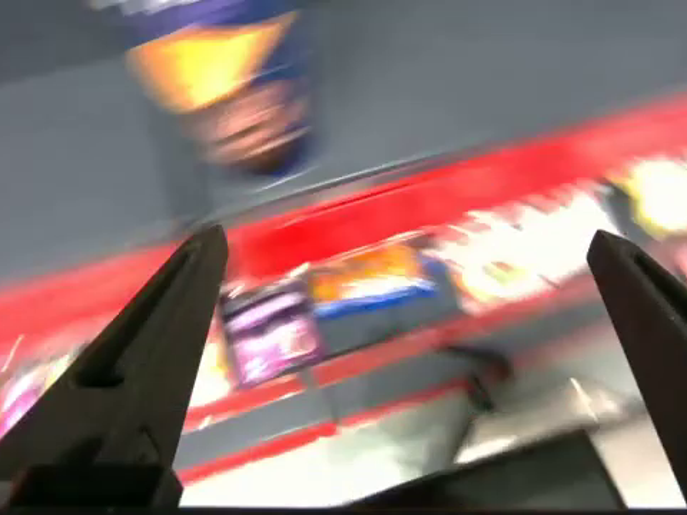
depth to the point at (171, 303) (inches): 3.9
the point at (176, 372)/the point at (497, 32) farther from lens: point at (497, 32)
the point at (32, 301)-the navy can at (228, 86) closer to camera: navy can at (228, 86)
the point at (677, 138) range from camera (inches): 10.7
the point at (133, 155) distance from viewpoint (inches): 10.7
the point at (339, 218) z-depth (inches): 10.0
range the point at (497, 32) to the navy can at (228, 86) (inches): 7.6
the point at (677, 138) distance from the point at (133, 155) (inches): 12.6
